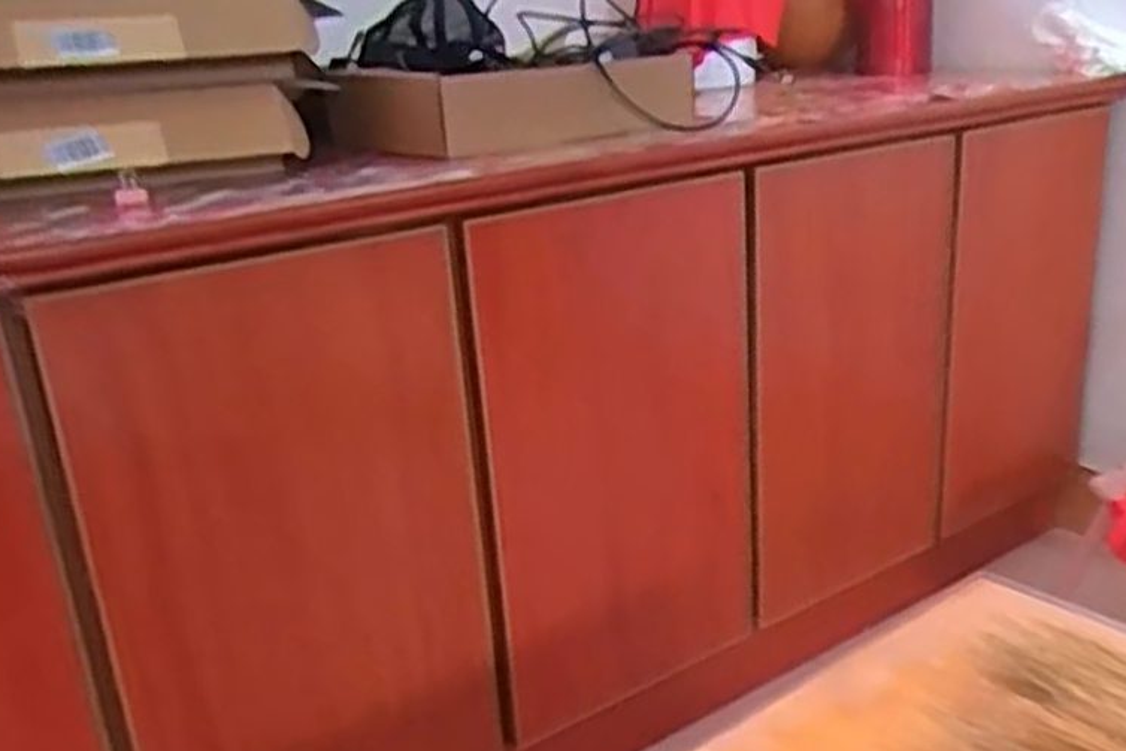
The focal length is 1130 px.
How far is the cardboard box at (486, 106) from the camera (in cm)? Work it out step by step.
Edges: (327, 118), (695, 99)
Real span: about 38.0 cm
Span in pixels = sqrt((695 - 327)^2 + (118 - 99)^2) = 368 px
Depth = focal length * real span / span in pixels = 1130 * 38.0 / 368 = 116.7 cm
